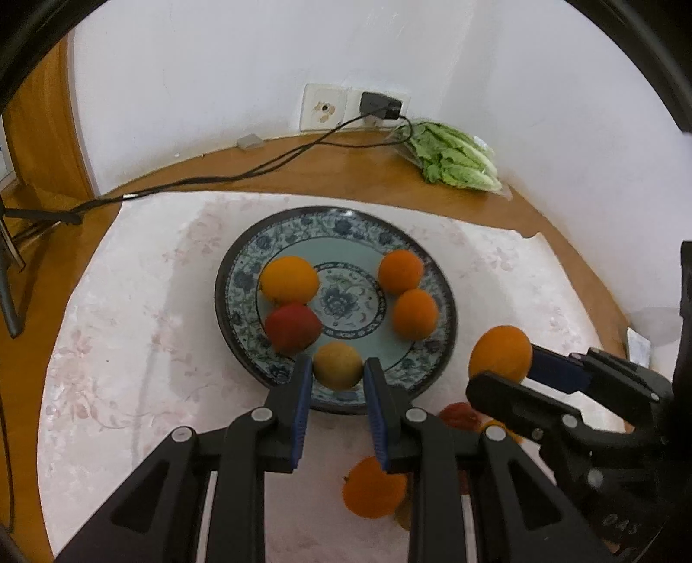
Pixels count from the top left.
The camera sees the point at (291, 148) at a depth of 35 centimetres.
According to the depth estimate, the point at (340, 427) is 14 centimetres from the camera.
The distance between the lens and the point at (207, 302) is 17 centimetres.
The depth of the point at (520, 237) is 33 centimetres.
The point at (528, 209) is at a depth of 44 centimetres.
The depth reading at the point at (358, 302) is 20 centimetres.
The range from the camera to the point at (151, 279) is 17 centimetres.
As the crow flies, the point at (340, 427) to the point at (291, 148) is 37 centimetres.
